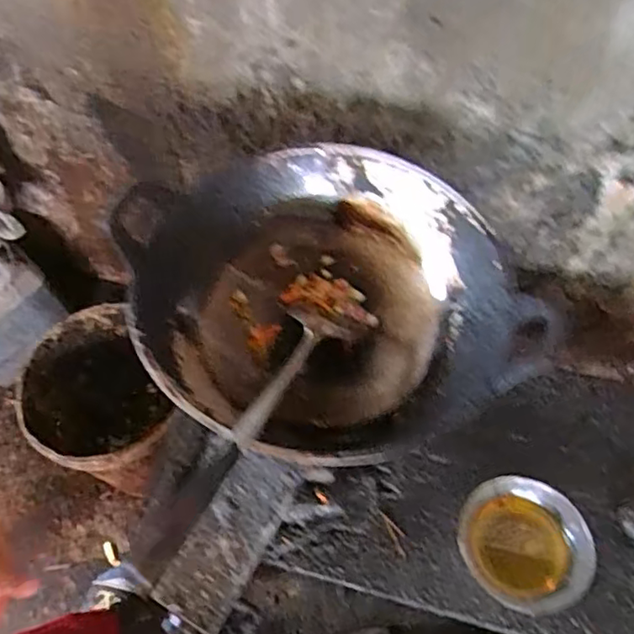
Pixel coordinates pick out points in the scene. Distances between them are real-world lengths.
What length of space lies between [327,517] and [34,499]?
3.058 feet

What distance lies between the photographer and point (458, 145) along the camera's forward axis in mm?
1020

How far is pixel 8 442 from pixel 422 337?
1.196 metres

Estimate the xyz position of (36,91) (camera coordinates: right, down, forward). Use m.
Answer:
(-0.531, -0.428, 1.147)

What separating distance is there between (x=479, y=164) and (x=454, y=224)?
292 millimetres

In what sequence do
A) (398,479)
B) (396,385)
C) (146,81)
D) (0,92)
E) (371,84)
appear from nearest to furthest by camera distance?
(396,385) < (398,479) < (371,84) < (146,81) < (0,92)

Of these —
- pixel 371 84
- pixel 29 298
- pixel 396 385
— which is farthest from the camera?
pixel 29 298

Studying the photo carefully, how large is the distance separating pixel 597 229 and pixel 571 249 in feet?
0.238

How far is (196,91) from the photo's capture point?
3.433 ft

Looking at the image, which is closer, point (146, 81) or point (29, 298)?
point (146, 81)

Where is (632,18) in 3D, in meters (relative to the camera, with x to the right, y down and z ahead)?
(0.406, -0.384, 0.779)

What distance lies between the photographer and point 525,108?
36.54 inches

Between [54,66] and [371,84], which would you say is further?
[54,66]

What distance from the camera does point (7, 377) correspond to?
154.4 cm

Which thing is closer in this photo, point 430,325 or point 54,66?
point 430,325

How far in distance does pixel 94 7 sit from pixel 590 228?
0.929 m

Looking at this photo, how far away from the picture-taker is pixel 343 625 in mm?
1261

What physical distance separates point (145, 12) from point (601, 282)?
100.8 cm

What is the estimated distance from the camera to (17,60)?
43.48 inches

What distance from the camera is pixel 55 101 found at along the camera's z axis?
1.154 metres

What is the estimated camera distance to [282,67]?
3.111ft

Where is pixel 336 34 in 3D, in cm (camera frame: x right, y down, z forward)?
(2.9, -41.2, 88.1)

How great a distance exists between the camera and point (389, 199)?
85.0 centimetres
